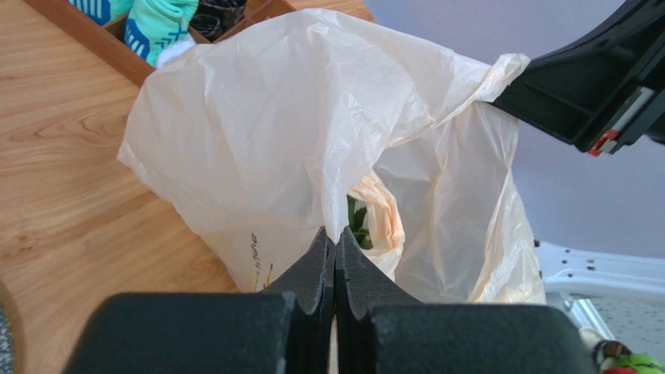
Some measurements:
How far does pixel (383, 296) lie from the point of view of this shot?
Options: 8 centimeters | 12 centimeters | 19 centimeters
8 centimeters
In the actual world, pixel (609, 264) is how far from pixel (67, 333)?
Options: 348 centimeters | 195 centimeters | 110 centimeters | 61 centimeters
61 centimeters
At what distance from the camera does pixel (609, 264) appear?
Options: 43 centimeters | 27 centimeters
43 centimeters
